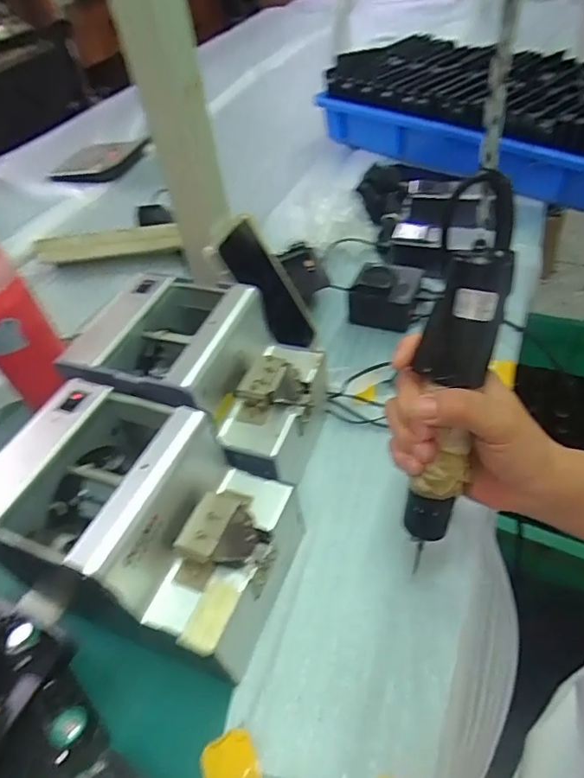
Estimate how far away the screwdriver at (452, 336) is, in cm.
32.2
